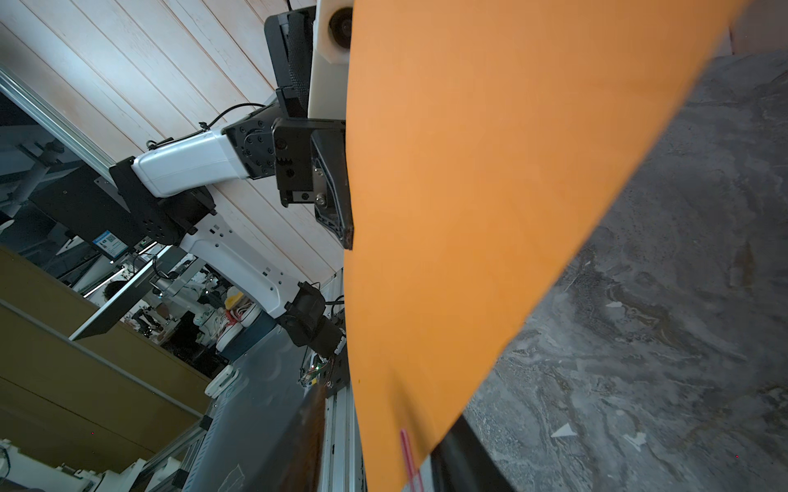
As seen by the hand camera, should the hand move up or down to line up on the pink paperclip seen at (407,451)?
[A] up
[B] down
[B]
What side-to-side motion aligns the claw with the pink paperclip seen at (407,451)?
Right by 9 mm.
